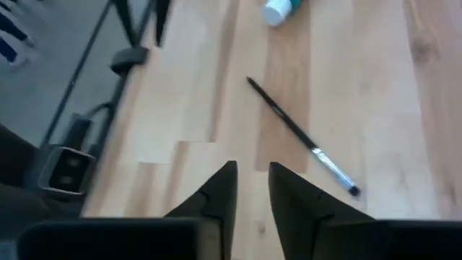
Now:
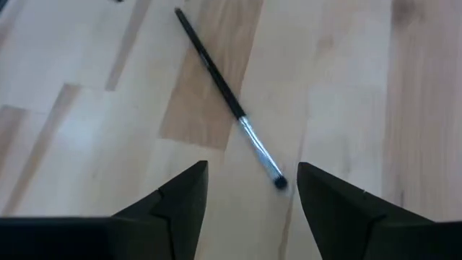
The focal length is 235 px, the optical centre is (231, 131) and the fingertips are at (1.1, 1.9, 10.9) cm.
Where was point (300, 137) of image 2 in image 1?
[361, 157]
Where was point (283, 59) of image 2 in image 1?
[335, 101]
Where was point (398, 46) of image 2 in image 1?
[423, 80]
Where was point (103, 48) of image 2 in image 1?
[198, 111]
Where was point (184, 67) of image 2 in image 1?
[262, 117]
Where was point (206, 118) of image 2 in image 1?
[287, 152]
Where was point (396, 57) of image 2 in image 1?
[423, 89]
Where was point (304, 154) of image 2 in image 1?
[367, 169]
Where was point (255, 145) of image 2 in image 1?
[328, 166]
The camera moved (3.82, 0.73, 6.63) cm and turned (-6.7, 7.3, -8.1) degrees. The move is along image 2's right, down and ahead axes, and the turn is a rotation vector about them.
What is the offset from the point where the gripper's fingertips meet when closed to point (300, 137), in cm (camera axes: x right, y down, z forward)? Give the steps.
Same point in image 1: (361, 157)
Lens distortion: small
Corrected for the turn = (361, 157) rotated by (6.7, -7.3, 8.1) degrees = (321, 144)
Shift in x = 321 - 300 = 21 px
Pixels from centre = 321 - 231 = 90 px
Depth = (focal length · move right - pixels from centre · move ahead) / shift = (235 · 3.82 - 90 · 6.63) / 21 = (897.7 - 596.7) / 21 = 301 / 21 = 14.3 cm
Right of the camera = (x - centre x) · depth / focal length = (300 - 231) · 14.3 / 235 = 4.2 cm
Down from the camera = (y - centre y) · depth / focal length = (137 - 131) · 14.3 / 235 = 0.4 cm
From the fingertips = (right, down, depth) - fingertips = (4.2, 0.4, 14.3) - (1.1, 1.9, 10.9) = (3.1, -1.5, 3.4) cm
Would closing now pinch that exact spot? no
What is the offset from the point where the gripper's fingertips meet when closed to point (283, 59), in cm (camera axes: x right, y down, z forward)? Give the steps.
Same point in image 1: (335, 101)
Lens distortion: small
Corrected for the turn = (335, 101) rotated by (6.7, -7.3, 8.1) degrees = (307, 87)
Shift in y = 87 - 59 = 28 px
Pixels from centre = 87 - 131 = -44 px
Depth = (focal length · move down - pixels from centre · move ahead) / shift = (235 · 0.73 - (-44) · 6.63) / 28 = (171.55 - (-291.72)) / 28 = 463.27 / 28 = 16.5 cm
Right of the camera = (x - centre x) · depth / focal length = (283 - 231) · 16.5 / 235 = 3.7 cm
Down from the camera = (y - centre y) · depth / focal length = (59 - 131) · 16.5 / 235 = -5.1 cm
From the fingertips = (right, down, depth) - fingertips = (3.7, -5.1, 16.5) - (1.1, 1.9, 10.9) = (2.6, -7.0, 5.6) cm
Would closing now pinch that exact spot? no
